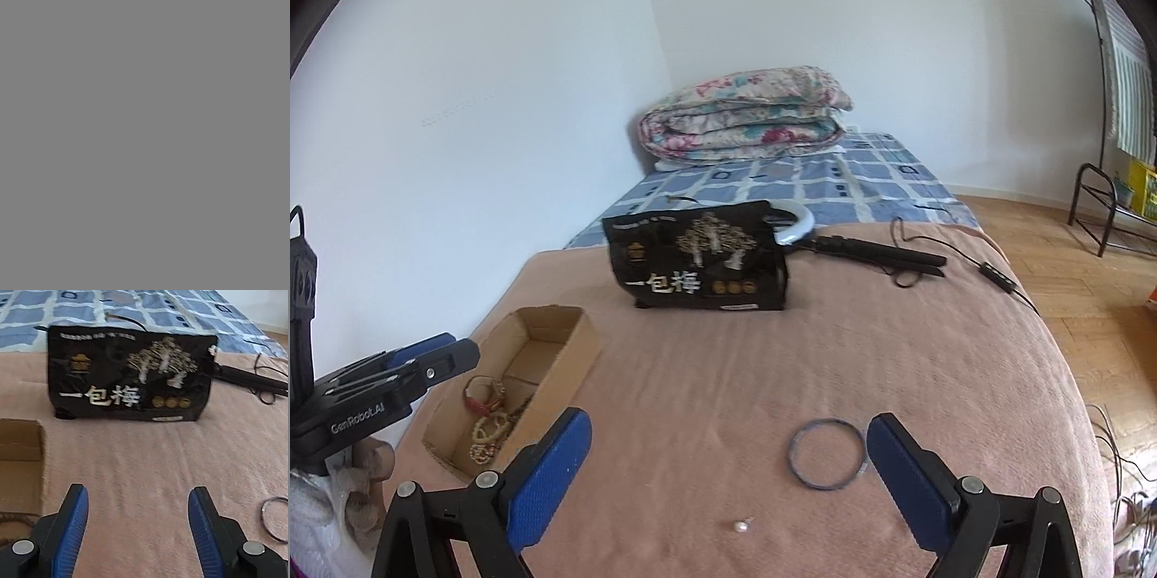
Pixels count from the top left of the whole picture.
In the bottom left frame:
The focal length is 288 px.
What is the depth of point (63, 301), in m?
0.864
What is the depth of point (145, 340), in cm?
36.9
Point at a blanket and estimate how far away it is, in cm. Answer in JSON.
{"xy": [135, 462], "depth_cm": 37.9}
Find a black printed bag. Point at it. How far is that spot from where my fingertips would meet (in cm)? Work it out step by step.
Where the fingertips would meet: at (135, 494), depth ≈ 13.1 cm
Black printed bag: at (132, 377), depth ≈ 40.1 cm
Forward = object depth − fingertip depth = 40.1 − 13.1 = 27.0 cm
Right of the fingertips ≈ -0.5 cm
Down from the fingertips ≈ -9.3 cm
Distance = √(forward² + right² + down²) = √(27.0² + (-0.5)² + (-9.3)²) = 28.6 cm
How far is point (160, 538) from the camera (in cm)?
29.6
